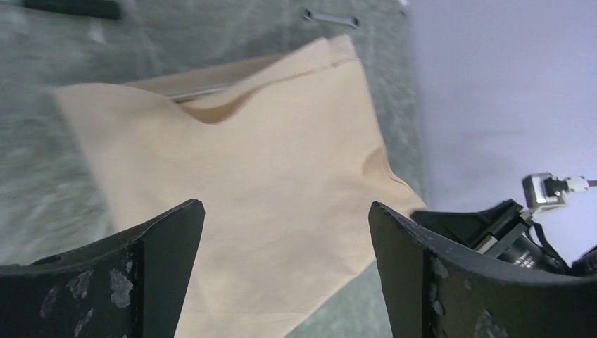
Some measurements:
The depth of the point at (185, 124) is 29.8 cm.
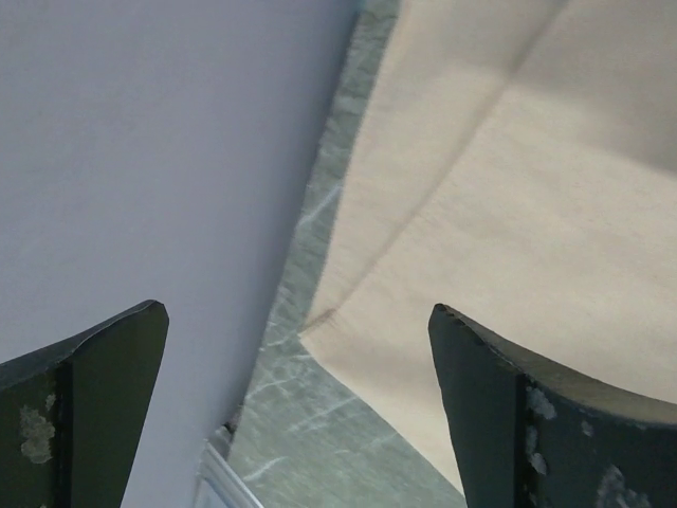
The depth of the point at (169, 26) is 21.1 cm.
